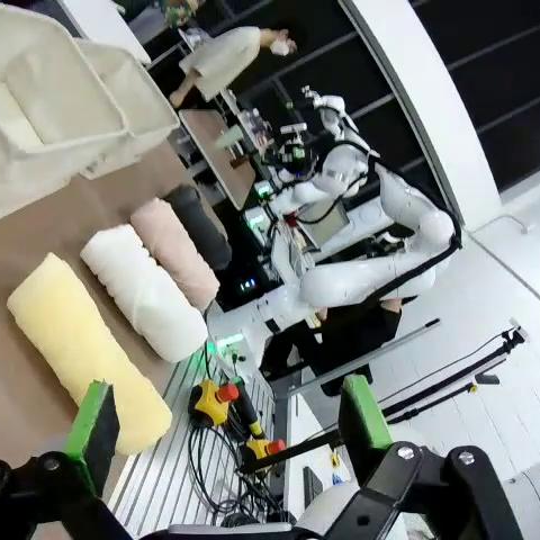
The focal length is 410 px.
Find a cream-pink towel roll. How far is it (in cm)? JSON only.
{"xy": [158, 225], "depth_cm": 69.3}
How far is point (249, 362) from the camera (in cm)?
112.6
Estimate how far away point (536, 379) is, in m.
2.253
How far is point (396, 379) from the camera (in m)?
3.332
